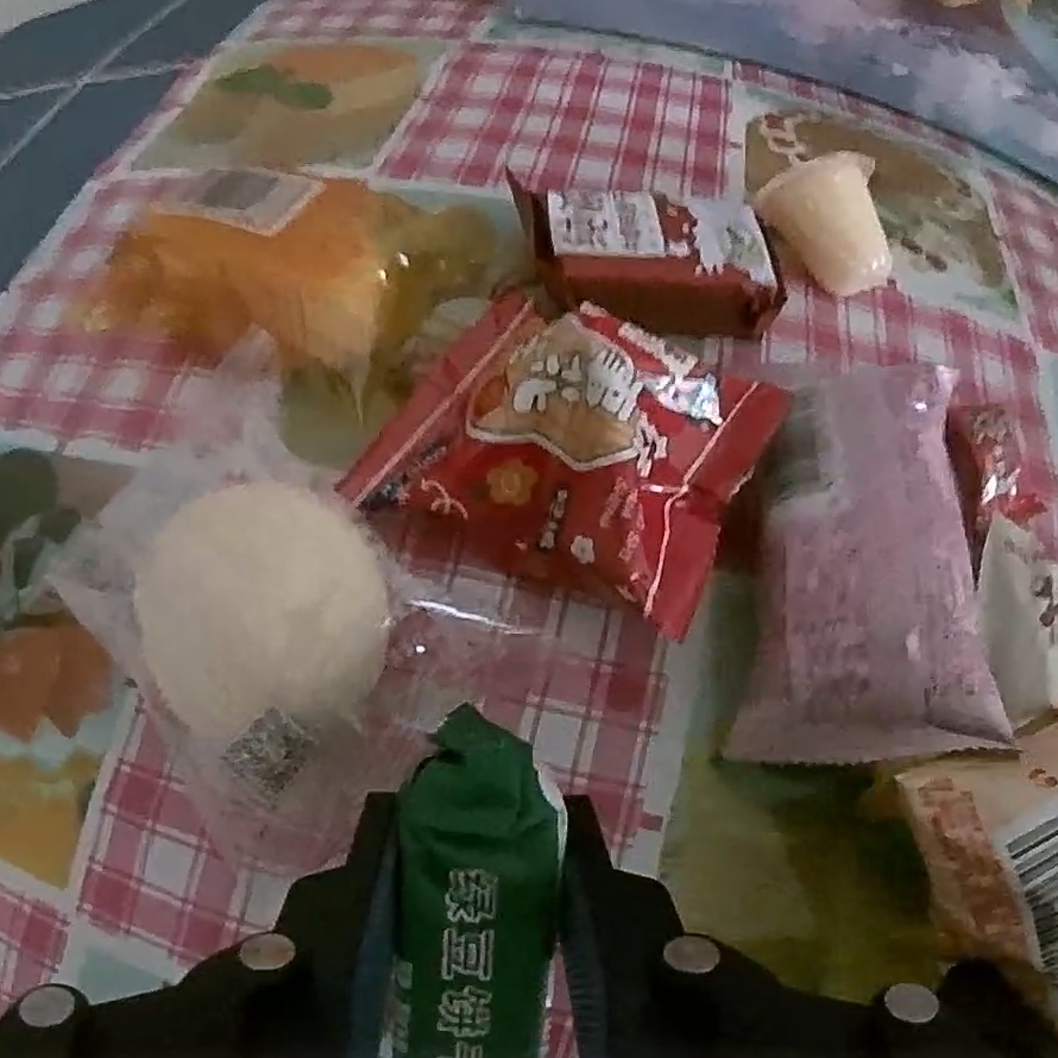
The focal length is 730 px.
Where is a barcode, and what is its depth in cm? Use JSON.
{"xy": [254, 200], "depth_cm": 16.8}
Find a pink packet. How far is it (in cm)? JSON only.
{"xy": [869, 662], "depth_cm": 12.6}
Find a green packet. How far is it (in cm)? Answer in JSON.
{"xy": [479, 823], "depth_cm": 10.3}
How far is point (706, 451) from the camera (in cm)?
15.2
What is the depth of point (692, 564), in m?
0.14
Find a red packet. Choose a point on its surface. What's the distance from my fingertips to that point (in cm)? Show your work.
Where the fingertips would meet: at (466, 810), depth ≈ 13.1 cm
Red packet: at (591, 452), depth ≈ 14.2 cm
Ahead = object depth − fingertip depth = 14.2 − 13.1 = 1.1 cm
Right of the fingertips ≈ 2.5 cm
Down from the fingertips ≈ -6.8 cm
Total distance = √(ahead² + right² + down²) = √(1.1² + 2.5² + (-6.8)²) = 7.3 cm
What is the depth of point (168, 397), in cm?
20.0
